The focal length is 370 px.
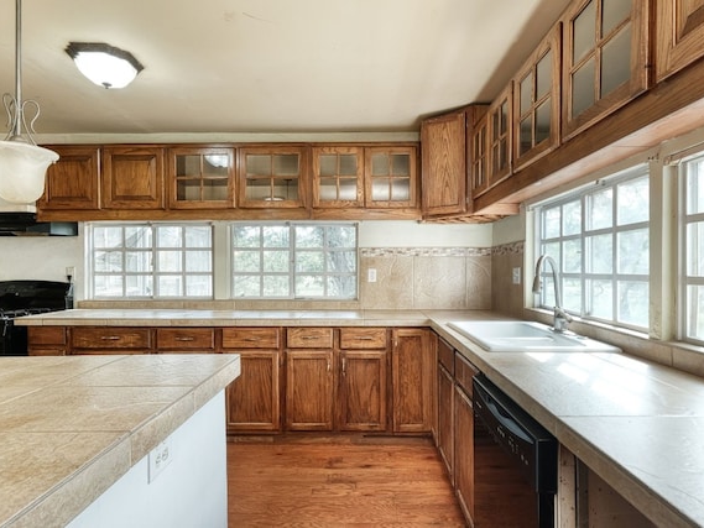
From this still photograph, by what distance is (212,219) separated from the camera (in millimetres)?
2920

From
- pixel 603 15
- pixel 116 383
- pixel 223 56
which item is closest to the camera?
pixel 116 383

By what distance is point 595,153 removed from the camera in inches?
49.8

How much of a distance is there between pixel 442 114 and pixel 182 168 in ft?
6.73

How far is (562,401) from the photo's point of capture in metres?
0.98

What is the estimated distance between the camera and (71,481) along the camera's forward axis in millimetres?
555

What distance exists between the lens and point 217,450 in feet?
4.30

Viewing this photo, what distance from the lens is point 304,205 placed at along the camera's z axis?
2864 millimetres

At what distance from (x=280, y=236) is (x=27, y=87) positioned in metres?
1.87

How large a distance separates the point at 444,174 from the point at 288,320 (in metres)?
1.54

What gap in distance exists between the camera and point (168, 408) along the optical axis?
33.2 inches

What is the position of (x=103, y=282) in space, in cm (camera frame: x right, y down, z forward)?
(-221, 16, 324)

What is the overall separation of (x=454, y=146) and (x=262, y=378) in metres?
2.14

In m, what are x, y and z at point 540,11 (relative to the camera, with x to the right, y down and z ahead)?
(0.81, -1.09, 1.58)

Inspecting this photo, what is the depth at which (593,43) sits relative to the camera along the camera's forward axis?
4.07 feet

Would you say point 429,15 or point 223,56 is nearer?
point 429,15

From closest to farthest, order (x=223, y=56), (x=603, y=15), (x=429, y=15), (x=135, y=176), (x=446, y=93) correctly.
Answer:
(x=603, y=15)
(x=429, y=15)
(x=223, y=56)
(x=446, y=93)
(x=135, y=176)

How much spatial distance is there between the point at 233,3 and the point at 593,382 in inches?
77.1

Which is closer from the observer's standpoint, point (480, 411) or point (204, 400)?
point (204, 400)

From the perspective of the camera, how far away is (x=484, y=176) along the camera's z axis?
233 centimetres

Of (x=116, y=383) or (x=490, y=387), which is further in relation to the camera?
(x=490, y=387)

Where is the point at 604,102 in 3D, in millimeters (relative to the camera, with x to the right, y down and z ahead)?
(794, -510, 1154)

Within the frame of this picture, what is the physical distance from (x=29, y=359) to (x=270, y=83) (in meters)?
1.81
